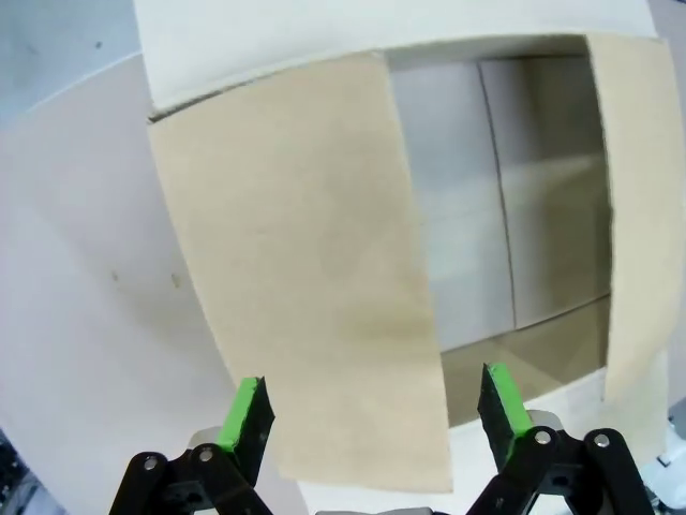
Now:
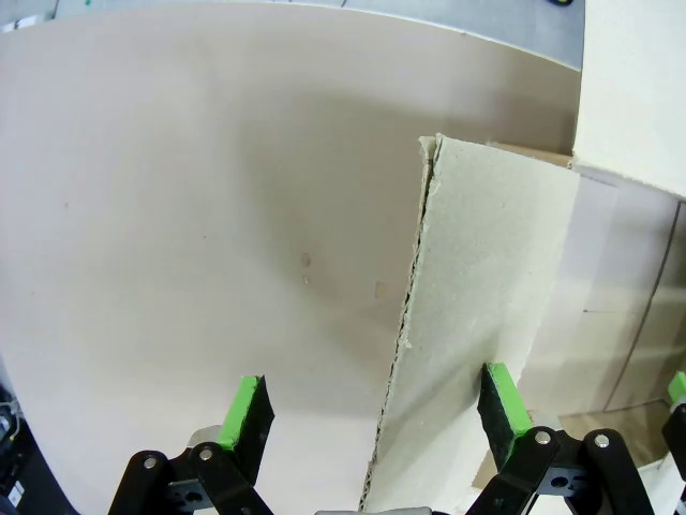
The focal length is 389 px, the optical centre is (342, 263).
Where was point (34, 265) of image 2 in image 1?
out of view
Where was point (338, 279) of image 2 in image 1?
[142, 282]
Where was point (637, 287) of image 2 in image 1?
[466, 178]
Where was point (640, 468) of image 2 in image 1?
[561, 387]
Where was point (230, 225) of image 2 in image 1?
[65, 269]
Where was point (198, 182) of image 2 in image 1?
[38, 248]
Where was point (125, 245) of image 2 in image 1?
[21, 307]
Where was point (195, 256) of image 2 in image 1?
[57, 300]
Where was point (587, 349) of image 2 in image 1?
[436, 267]
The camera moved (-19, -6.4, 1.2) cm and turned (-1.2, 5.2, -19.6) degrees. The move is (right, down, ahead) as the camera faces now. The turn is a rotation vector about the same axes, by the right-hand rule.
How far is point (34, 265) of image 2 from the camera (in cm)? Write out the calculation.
Same point in image 1: out of view, so can't triangulate
Estimated depth ≈ 25.8 cm
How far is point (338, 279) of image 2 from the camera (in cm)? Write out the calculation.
Same point in image 1: (142, 282)
Lens distortion: too large to triangulate
Estimated depth ≈ 27.6 cm
